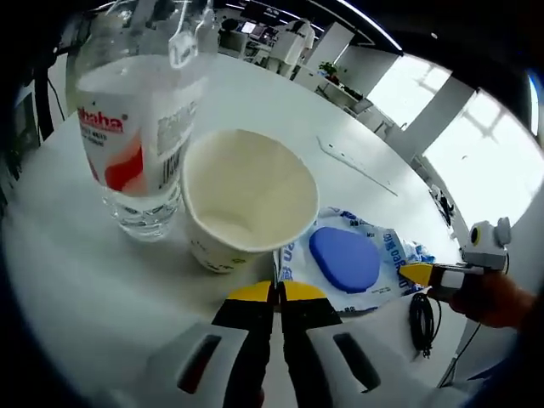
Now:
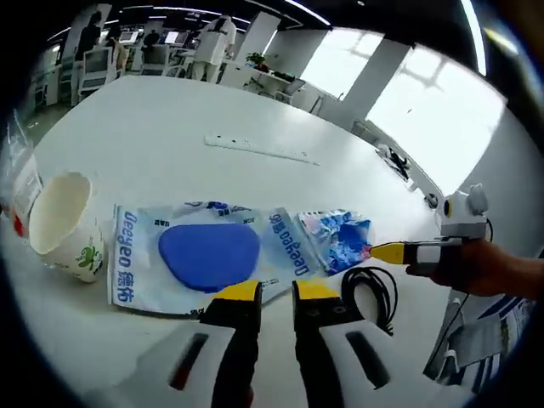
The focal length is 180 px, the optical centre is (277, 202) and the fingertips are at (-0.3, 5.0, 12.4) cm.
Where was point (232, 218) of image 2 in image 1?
[360, 229]
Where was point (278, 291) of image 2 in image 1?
[385, 299]
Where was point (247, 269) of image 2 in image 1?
[373, 278]
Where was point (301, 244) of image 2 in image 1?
[406, 263]
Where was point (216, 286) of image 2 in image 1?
[355, 288]
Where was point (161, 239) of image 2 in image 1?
[313, 236]
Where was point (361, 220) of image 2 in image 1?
[428, 255]
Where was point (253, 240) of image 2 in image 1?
[375, 252]
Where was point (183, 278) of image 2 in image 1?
[334, 278]
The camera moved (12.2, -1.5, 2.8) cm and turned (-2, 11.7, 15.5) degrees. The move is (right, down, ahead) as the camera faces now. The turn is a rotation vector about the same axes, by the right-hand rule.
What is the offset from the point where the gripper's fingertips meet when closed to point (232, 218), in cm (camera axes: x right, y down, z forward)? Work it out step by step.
Same point in image 1: (360, 229)
Lens distortion: too large to triangulate
Depth by eye ≈ 21.3 cm
Right of the camera ≈ -5.5 cm
Down from the camera ≈ 1.9 cm
Offset = (right, down, depth) − fingertips = (-5.5, 1.9, 21.3) − (-0.3, 5.0, 12.4) = (-5.2, -3.1, 8.9) cm
Between the fingers? no
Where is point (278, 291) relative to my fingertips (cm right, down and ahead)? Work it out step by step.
Same point in image 1: (385, 299)
Lens distortion: too large to triangulate
Depth by eye ≈ 16.7 cm
Right of the camera ≈ 0.1 cm
Down from the camera ≈ 9.0 cm
Offset = (right, down, depth) − fingertips = (0.1, 9.0, 16.7) − (-0.3, 5.0, 12.4) = (0.4, 4.0, 4.3) cm
Between the fingers? no
